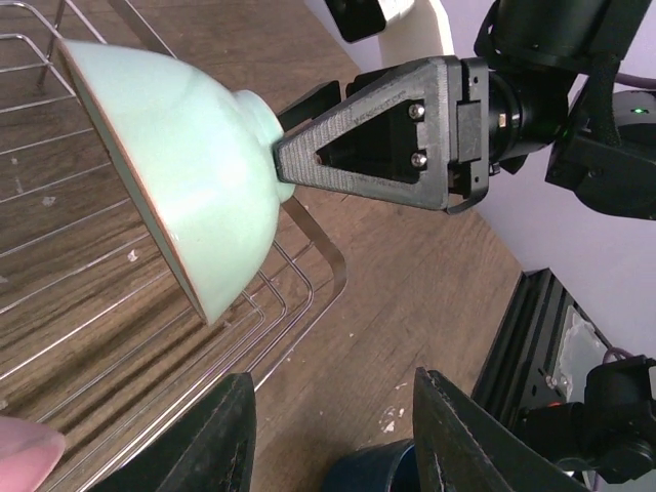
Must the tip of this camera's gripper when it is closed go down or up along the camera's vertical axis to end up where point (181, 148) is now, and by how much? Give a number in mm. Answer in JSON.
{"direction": "up", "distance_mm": 66}

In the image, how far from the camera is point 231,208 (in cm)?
13.6

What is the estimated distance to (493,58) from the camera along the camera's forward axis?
23.3 centimetres

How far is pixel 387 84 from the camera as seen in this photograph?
0.167m

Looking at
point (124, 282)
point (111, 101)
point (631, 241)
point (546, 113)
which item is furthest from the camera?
point (631, 241)

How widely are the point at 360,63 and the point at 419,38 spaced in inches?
19.68

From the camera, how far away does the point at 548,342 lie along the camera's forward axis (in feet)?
1.816

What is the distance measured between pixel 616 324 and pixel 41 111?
2.643ft

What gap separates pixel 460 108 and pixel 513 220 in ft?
1.744

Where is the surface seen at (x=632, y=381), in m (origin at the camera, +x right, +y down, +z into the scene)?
(0.268, 0.118, 0.353)

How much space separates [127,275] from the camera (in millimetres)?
285

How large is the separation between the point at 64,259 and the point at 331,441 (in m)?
0.235

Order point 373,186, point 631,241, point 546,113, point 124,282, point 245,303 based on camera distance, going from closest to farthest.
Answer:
1. point 373,186
2. point 546,113
3. point 124,282
4. point 245,303
5. point 631,241

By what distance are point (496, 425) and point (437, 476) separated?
0.072 feet

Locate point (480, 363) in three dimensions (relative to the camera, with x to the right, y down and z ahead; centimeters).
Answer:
(17.0, 13.0, 45.8)

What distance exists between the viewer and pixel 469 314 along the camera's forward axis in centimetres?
49.0

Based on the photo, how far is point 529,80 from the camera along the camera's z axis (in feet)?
0.772

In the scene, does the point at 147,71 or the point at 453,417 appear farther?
the point at 147,71

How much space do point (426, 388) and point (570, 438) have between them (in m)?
0.393

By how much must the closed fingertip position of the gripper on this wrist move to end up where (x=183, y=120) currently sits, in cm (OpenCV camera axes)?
(-4.7, -7.5, 3.1)

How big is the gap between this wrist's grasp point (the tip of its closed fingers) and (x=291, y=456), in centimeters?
23.1

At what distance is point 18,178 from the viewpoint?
0.896ft

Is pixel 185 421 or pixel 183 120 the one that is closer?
pixel 185 421

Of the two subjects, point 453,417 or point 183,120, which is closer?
point 453,417

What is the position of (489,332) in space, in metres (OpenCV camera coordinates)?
(0.194, 0.103, 0.494)

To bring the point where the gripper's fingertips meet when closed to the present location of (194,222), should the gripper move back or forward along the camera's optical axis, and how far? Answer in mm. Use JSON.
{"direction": "forward", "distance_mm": 30}

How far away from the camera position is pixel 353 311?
38.7cm
